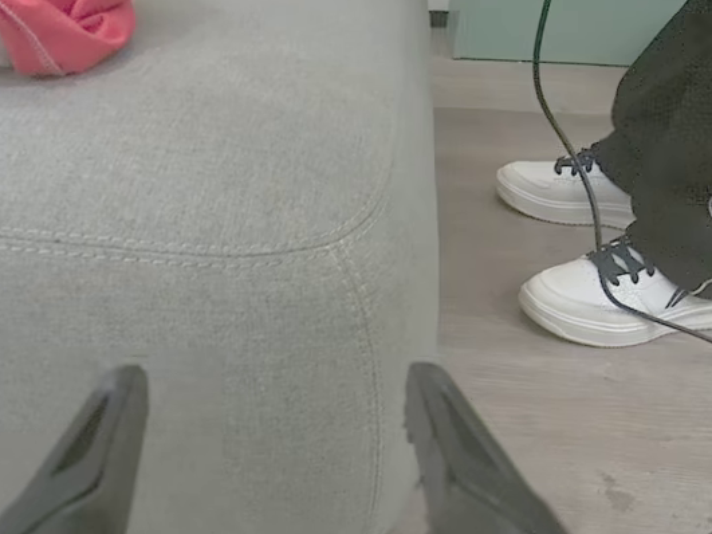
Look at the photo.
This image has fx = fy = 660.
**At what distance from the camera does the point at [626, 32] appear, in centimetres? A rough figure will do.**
Estimated at 153 centimetres.

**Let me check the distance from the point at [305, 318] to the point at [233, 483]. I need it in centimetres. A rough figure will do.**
About 10 centimetres.

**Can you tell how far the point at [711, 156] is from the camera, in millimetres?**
Estimated at 679 millimetres.

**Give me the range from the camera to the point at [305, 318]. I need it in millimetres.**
I'd say 300 millimetres.

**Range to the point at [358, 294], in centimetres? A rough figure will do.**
31 centimetres or so.

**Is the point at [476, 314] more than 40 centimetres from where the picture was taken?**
yep

